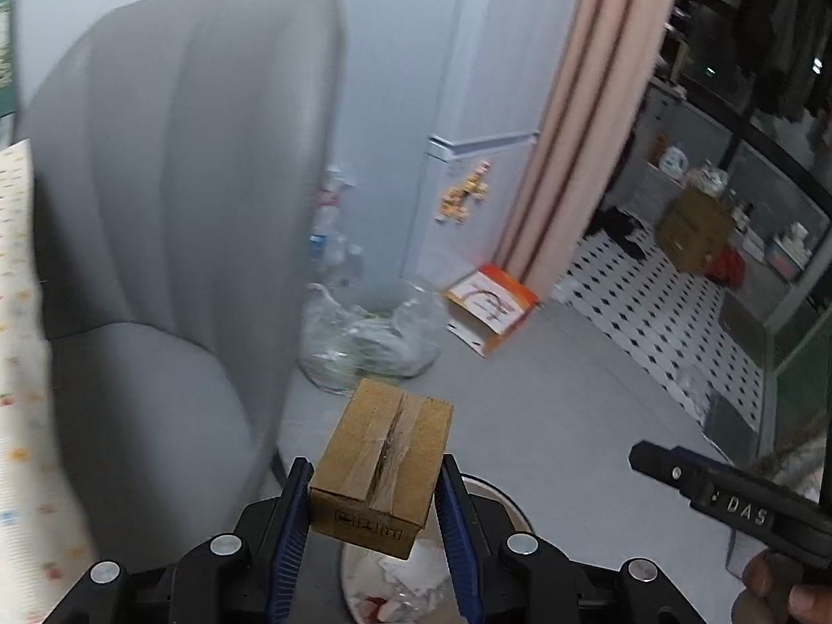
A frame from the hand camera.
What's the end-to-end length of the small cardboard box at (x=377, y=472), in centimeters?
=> Around 4.9 cm.
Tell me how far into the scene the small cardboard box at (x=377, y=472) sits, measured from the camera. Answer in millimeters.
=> Around 108 mm.
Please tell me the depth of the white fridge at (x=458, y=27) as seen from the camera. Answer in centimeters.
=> Around 55.9 cm.
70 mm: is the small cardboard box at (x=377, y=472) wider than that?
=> Nope.
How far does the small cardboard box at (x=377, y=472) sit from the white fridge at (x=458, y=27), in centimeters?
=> Around 80.7 cm.
